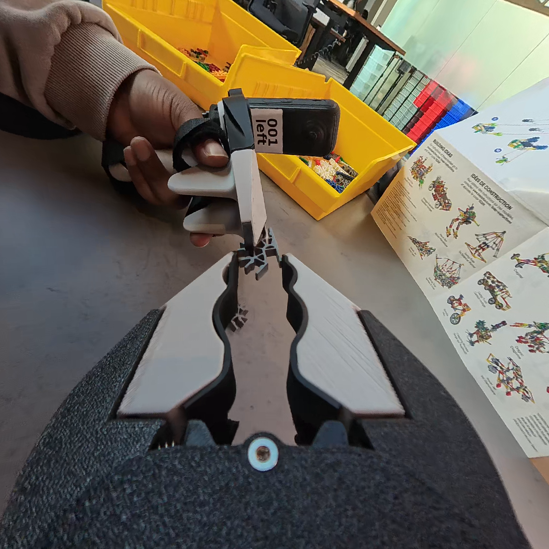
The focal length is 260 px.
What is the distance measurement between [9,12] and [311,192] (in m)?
0.293

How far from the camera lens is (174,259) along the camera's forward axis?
0.221 meters

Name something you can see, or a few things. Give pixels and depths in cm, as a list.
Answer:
- grey desk [32,259]: 16.7 cm
- folded instruction sheet [480,292]: 32.5 cm
- grey snowflake-shaped connector [260,254]: 14.8 cm

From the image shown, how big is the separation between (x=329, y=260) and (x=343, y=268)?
0.81 inches

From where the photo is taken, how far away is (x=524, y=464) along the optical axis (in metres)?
0.264

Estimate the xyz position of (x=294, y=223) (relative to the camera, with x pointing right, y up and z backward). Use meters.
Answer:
(0.025, 0.065, -0.345)

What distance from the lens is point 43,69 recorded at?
8.03 inches

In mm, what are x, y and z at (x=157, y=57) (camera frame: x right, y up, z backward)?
(-170, 313, -387)

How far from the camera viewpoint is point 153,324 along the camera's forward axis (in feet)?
0.283

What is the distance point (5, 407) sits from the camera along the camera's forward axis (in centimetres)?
11.9

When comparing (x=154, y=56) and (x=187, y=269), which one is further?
(x=154, y=56)

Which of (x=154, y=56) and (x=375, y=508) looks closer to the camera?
(x=375, y=508)

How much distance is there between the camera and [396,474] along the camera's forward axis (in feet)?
0.160

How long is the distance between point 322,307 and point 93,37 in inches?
11.00

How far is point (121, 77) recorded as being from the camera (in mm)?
212

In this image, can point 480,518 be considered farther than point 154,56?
No

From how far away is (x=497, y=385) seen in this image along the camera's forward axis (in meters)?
0.297

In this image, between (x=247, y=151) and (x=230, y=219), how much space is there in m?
0.047
